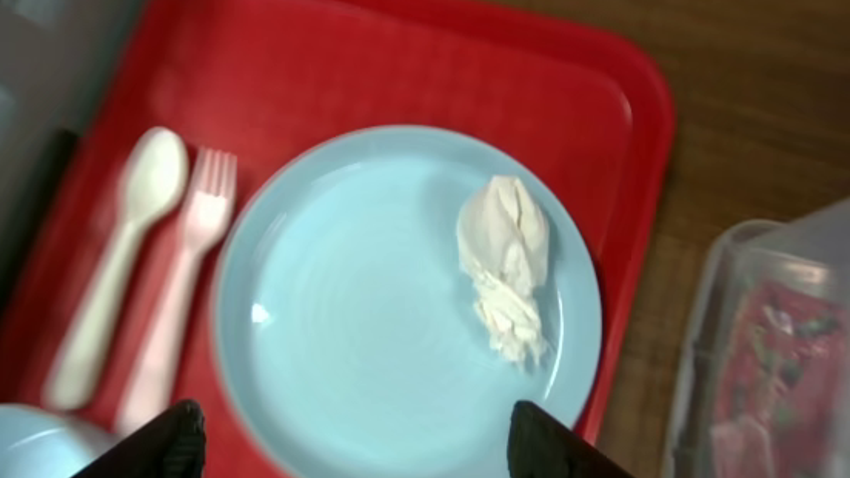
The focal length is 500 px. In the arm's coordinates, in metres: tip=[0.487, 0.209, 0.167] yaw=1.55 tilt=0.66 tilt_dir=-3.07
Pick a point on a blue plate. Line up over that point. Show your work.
Blue plate: at (371, 387)
Spot straight below the gripper: (378, 381)
Gap right in the picture: about -0.004 m
Gap up in the picture: about -0.003 m
Picture right, in the arm's axes = (cos(yaw), sin(yaw)) = (cos(1.55), sin(1.55)) = (0.021, 1.000)
Picture up, in the arm's axes = (-sin(yaw), cos(yaw)) = (-1.000, 0.021)
Move = gap right * picture right + gap up * picture up = -0.004 * (0.021, 1.000) + (-0.003) * (-1.000, 0.021) = (0.003, -0.004) m
Target = tip + move = (0.487, 0.209) + (0.003, -0.004) = (0.490, 0.205) m
Length of the move = sqrt(0.003^2 + (-0.004)^2) = 0.005 m
Lined up before the move (within 0.02 m)? 0.005 < 0.02, so yes
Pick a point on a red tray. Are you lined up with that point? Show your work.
Red tray: at (287, 56)
Spot straight below the gripper: (378, 381)
Gap right in the picture: about -0.055 m
Gap up in the picture: about 0.187 m
Picture right, in the arm's axes = (cos(yaw), sin(yaw)) = (cos(1.55), sin(1.55)) = (0.021, 1.000)
Picture up, in the arm's axes = (-sin(yaw), cos(yaw)) = (-1.000, 0.021)
Move = gap right * picture right + gap up * picture up = -0.055 * (0.021, 1.000) + 0.187 * (-1.000, 0.021) = (-0.188, -0.051) m
Target = tip + move = (0.487, 0.209) + (-0.188, -0.051) = (0.299, 0.158) m
Length of the move = sqrt((-0.188)^2 + (-0.051)^2) = 0.195 m
Lined up (within 0.02 m)? 0.195 >= 0.02, so no
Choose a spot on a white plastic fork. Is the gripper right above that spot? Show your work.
White plastic fork: at (204, 219)
Spot straight below the gripper: (378, 381)
Gap right in the picture: about -0.097 m
Gap up in the picture: about 0.085 m
Picture right, in the arm's axes = (cos(yaw), sin(yaw)) = (cos(1.55), sin(1.55)) = (0.021, 1.000)
Picture up, in the arm's axes = (-sin(yaw), cos(yaw)) = (-1.000, 0.021)
Move = gap right * picture right + gap up * picture up = -0.097 * (0.021, 1.000) + 0.085 * (-1.000, 0.021) = (-0.087, -0.095) m
Target = tip + move = (0.487, 0.209) + (-0.087, -0.095) = (0.400, 0.114) m
Length of the move = sqrt((-0.087)^2 + (-0.095)^2) = 0.129 m
Lined up (within 0.02 m)? 0.129 >= 0.02, so no
